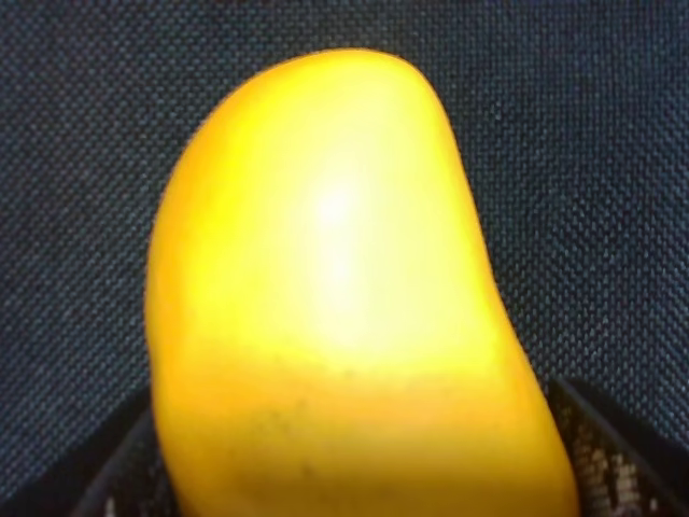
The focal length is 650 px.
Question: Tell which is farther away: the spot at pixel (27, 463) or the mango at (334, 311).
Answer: The spot at pixel (27, 463) is the farther one.

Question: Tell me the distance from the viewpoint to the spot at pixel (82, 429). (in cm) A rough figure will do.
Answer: It's roughly 14 centimeters from the lens.

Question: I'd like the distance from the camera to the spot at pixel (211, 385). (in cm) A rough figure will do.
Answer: Roughly 8 centimeters.

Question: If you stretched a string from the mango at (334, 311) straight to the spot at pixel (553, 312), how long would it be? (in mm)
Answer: Somewhere around 68 millimeters.

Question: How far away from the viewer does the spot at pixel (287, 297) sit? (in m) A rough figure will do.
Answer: Maybe 0.08 meters.

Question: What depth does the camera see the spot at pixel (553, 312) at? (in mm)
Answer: Somewhere near 131 millimeters.

